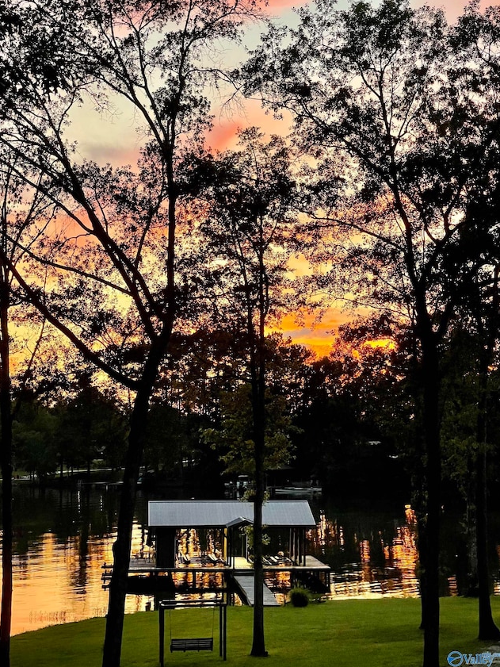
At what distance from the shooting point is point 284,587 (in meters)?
37.9

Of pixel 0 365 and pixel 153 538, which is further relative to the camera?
pixel 153 538

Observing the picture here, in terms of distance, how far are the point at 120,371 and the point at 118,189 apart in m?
4.11

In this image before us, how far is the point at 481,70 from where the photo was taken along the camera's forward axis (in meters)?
16.7

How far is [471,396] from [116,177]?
1042 cm

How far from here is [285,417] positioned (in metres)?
22.0

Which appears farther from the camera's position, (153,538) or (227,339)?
(153,538)

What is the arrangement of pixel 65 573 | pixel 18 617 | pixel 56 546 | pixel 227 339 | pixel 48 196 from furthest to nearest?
1. pixel 56 546
2. pixel 65 573
3. pixel 18 617
4. pixel 227 339
5. pixel 48 196

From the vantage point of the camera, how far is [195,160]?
1678 centimetres

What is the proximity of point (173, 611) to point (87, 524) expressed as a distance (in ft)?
115

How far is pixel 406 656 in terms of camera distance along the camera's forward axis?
17791mm

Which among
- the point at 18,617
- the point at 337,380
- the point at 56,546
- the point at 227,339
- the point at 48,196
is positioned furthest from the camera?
the point at 56,546

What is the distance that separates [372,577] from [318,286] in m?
24.8

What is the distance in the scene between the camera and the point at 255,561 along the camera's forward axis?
2072cm

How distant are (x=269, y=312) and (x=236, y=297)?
2537 mm

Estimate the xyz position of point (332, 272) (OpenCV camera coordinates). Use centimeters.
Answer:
(209, -155, 1870)

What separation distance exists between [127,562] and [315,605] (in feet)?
56.7

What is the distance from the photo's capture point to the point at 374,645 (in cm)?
1984

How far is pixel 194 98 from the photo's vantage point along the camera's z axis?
1706 centimetres

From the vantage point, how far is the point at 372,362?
65.7 feet

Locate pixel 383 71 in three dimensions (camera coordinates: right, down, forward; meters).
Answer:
(3.17, -6.22, 17.49)

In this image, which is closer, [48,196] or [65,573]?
[48,196]

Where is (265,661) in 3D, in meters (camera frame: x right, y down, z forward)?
(0.39, 8.47, 19.05)
